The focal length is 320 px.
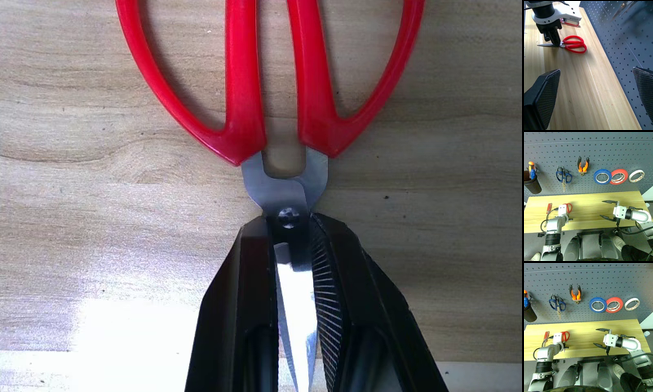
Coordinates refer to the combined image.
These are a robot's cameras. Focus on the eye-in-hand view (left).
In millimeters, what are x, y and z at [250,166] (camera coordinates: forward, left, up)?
(98, 3, 10)

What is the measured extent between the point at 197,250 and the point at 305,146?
0.161 feet

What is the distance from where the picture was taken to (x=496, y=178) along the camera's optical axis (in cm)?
11.0

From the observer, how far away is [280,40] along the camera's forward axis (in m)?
0.105

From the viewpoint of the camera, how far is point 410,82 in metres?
0.107

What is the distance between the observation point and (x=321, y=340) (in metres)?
0.081

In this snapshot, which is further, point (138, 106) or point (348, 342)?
point (138, 106)

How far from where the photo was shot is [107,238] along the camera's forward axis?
107 mm

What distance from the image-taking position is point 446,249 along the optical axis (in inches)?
4.35

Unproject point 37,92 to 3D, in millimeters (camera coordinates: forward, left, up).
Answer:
(104, 72, 35)

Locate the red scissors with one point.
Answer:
(244, 92)

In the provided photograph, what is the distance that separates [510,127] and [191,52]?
0.363 ft

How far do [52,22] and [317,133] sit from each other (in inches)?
3.61

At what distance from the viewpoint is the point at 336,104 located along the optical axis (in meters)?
0.107

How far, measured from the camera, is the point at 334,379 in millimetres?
68

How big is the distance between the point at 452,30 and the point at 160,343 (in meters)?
0.146

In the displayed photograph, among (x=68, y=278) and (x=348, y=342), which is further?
(x=68, y=278)
